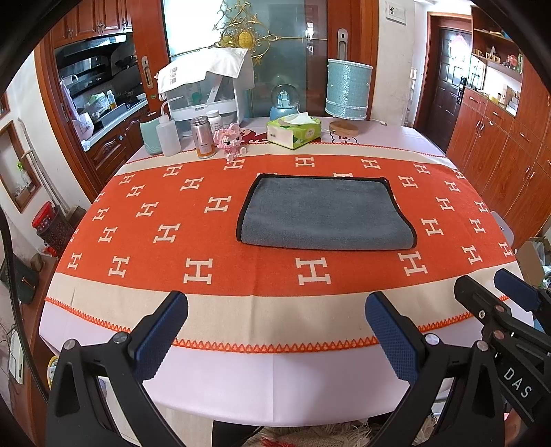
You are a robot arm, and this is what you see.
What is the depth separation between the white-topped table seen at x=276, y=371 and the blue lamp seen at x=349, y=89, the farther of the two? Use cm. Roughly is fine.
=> 26 centimetres
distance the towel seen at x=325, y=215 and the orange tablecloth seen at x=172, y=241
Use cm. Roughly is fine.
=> 28 centimetres
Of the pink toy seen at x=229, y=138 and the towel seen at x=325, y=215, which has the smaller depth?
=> the towel
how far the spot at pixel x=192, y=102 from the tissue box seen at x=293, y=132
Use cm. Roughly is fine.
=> 39 centimetres
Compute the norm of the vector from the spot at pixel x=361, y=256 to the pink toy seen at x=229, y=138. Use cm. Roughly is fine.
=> 41 centimetres
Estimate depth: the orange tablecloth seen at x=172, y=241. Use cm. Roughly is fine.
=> 36 centimetres
